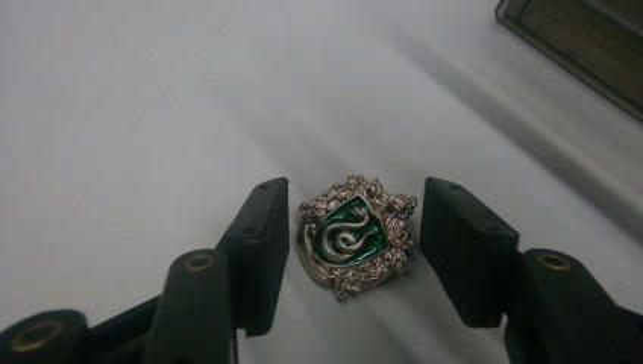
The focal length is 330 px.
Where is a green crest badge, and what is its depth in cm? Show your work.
Pixel: (354, 238)
Opposite edges: (304, 261), (416, 202)
Span in the image = sqrt((416 - 304)^2 + (261 - 202)^2) = 127 px
Real span: about 3.9 cm
Distance from the camera = focal length * real span / span in the image = 330 * 3.9 / 127 = 10.1 cm
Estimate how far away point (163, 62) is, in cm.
13.8
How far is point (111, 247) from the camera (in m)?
0.110
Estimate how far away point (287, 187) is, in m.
0.107
